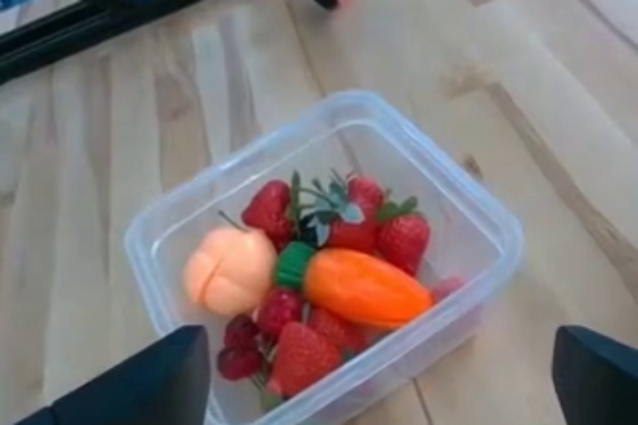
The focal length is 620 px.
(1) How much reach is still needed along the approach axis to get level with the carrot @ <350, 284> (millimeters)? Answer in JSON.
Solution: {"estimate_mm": 198}
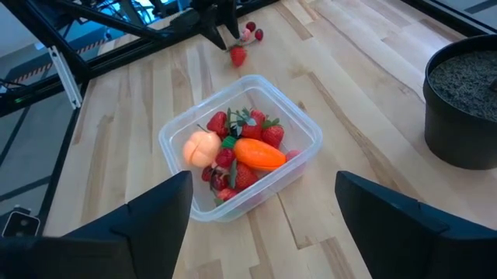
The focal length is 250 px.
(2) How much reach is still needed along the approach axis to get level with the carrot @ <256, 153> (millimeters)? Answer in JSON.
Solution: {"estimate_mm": 197}
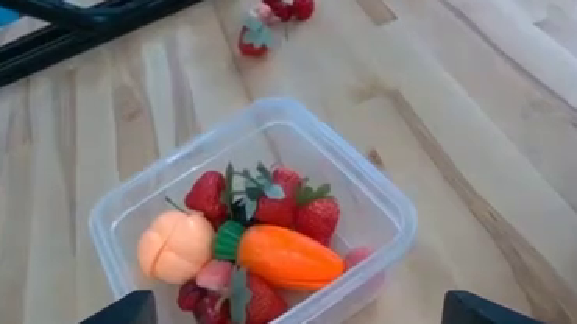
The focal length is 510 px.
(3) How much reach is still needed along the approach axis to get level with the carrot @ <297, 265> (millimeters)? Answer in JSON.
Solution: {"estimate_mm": 192}
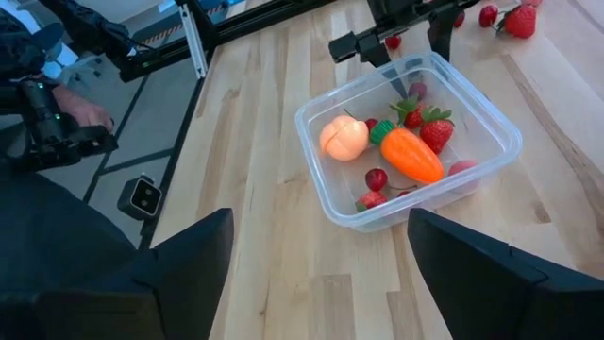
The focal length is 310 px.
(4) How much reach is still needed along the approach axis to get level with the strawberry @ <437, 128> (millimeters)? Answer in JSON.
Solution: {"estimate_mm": 215}
